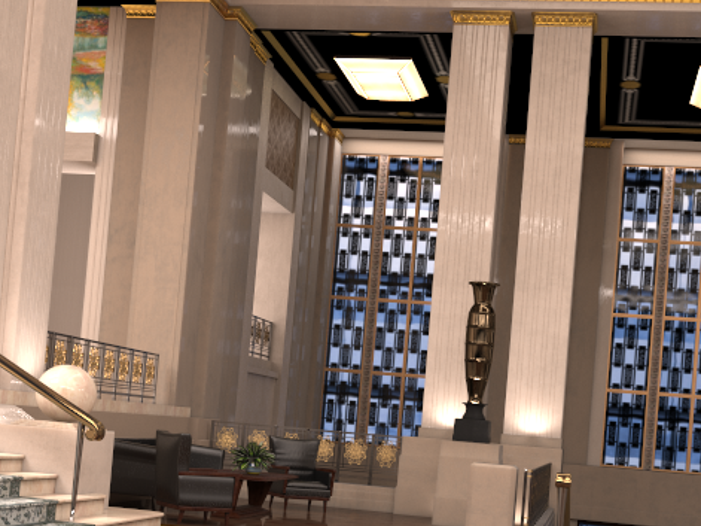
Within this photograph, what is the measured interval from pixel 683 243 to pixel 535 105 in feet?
25.3

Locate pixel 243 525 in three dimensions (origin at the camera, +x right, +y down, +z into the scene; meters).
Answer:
(-1.02, 2.50, 12.34)

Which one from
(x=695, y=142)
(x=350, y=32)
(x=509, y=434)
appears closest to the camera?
(x=509, y=434)

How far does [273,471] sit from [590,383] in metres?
8.91

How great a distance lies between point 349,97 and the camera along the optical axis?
22.3 meters

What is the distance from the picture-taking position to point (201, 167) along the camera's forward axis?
55.2 feet

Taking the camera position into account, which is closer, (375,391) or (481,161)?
(481,161)

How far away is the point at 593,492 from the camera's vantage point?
2198 centimetres

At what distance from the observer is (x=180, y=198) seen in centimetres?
1652

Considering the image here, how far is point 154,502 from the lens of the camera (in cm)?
1432

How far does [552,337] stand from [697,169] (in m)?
8.46

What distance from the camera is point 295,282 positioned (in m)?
22.2

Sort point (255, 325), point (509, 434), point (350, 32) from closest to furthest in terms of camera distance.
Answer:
point (509, 434) < point (350, 32) < point (255, 325)

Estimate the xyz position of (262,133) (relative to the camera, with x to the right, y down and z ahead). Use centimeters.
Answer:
(-130, -190, 1965)

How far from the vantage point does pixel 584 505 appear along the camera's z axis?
72.1 ft

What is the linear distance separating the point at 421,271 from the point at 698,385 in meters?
5.28

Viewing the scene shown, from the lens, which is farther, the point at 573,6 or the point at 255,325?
the point at 255,325

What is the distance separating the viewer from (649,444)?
22.9 m

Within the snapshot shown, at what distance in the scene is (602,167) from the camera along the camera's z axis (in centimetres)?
2308

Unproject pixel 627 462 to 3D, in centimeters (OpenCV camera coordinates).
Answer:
(486, 350, 2290)

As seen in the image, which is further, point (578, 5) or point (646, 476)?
point (646, 476)

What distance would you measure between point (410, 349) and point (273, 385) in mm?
3412

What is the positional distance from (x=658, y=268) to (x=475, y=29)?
805 centimetres
